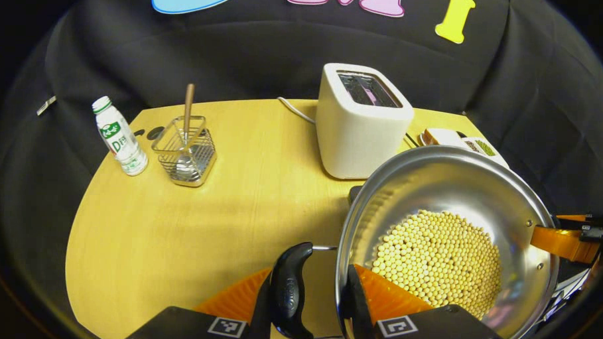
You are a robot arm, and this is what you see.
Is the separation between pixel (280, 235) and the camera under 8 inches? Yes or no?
no
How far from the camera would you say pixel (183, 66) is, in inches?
20.6
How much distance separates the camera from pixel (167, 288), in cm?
22.4
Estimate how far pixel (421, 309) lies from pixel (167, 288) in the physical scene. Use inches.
13.0
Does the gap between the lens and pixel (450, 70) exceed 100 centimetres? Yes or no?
no
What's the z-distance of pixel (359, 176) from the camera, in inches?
15.0
